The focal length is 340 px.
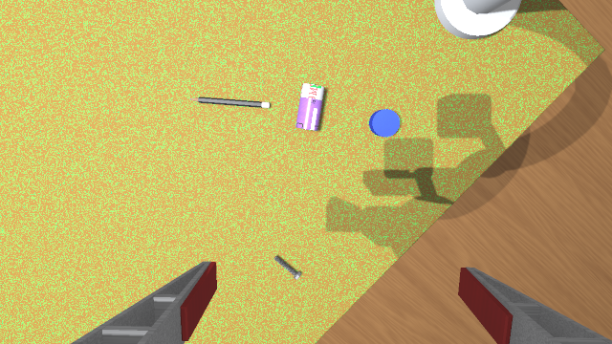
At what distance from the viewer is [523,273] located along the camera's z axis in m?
1.25

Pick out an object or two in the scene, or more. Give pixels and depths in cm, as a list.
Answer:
- bolt [288,268]: 42.3 cm
- battery [310,106]: 37.4 cm
- pencil [231,102]: 39.2 cm
- cap [384,122]: 38.3 cm

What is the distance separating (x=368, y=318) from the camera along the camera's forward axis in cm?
127.5

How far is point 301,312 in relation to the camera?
17.31 inches

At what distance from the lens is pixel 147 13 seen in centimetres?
38.3

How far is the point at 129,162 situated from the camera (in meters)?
0.41

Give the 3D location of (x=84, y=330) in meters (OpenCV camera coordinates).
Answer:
(-0.291, 0.208, 0.442)

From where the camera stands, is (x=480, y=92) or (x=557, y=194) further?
(x=557, y=194)

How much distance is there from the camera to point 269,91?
0.40 m

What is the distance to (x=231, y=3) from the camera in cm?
38.2

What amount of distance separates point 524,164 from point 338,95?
3.542 ft

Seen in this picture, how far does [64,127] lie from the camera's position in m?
0.40

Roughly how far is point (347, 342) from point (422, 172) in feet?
3.59

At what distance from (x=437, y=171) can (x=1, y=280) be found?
56.9 cm

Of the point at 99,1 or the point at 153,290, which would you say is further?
the point at 153,290

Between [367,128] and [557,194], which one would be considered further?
[557,194]

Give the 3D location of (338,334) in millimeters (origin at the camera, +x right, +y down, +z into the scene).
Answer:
(122, 622, 1284)

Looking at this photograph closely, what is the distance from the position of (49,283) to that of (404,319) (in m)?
1.17
